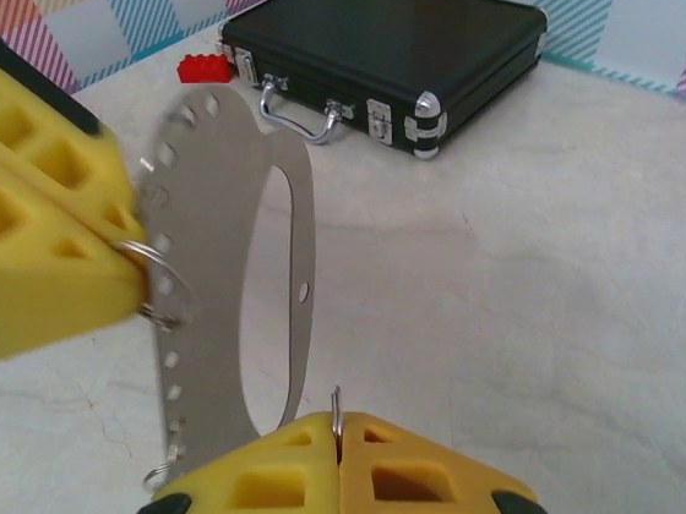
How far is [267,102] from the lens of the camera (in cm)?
51.9

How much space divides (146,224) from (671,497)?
0.964 ft

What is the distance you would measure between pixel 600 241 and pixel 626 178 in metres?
0.081

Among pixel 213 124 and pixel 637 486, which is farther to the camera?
pixel 637 486

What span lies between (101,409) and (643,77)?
23.48 inches

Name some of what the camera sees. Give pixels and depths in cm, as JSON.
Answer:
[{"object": "case", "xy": [386, 39], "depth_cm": 47.2}]

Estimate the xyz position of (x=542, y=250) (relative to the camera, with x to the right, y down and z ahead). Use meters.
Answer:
(0.151, -0.005, 0.367)

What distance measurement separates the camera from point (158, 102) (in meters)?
0.570

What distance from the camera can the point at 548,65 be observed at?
534 millimetres

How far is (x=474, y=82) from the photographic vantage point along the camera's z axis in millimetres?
429

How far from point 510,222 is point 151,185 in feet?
1.114

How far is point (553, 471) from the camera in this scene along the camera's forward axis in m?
0.266

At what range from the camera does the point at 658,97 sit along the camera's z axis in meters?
0.476

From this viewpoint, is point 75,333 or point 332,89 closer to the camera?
point 75,333

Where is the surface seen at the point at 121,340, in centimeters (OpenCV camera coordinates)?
(-16.4, 6.2, 35.1)

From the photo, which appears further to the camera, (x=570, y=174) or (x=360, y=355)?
(x=570, y=174)

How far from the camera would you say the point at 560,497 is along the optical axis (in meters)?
0.257

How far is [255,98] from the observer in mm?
548
